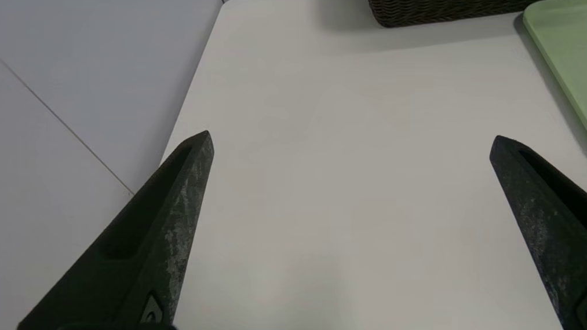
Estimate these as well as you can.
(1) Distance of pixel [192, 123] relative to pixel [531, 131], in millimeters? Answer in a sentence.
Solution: distance from pixel [531, 131] to pixel [192, 123] is roughly 360 mm
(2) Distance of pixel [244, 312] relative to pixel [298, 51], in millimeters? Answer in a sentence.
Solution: distance from pixel [298, 51] to pixel [244, 312] is roughly 337 mm
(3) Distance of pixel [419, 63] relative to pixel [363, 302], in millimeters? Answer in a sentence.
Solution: distance from pixel [363, 302] to pixel [419, 63] is roughly 284 mm
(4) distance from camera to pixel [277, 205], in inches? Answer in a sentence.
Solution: Along the camera's viewing axis, pixel [277, 205] is 14 in out.
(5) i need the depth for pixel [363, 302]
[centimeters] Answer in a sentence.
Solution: Measured from the camera, pixel [363, 302] is 27 cm away.
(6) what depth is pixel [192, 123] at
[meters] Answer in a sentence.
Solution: The camera is separated from pixel [192, 123] by 0.45 m.
